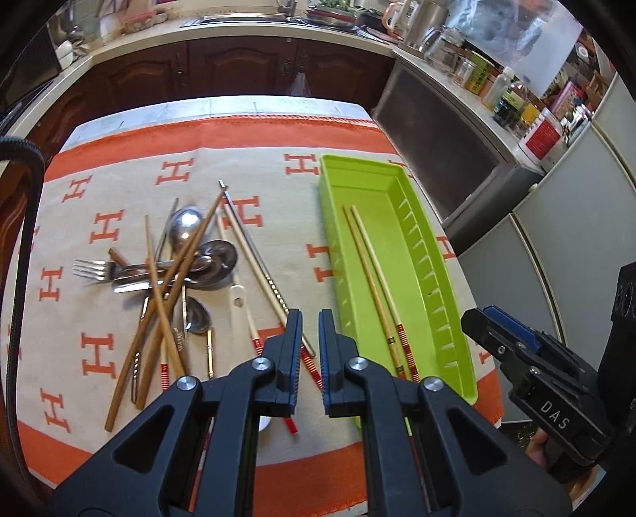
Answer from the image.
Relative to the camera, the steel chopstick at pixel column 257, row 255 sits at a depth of 10 inches.
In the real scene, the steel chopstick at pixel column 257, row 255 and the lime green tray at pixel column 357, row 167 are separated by 7 inches, point to point.
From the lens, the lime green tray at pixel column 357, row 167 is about 12 inches away.
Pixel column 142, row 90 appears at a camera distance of 22 inches.
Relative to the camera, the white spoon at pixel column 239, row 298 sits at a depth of 8 inches.
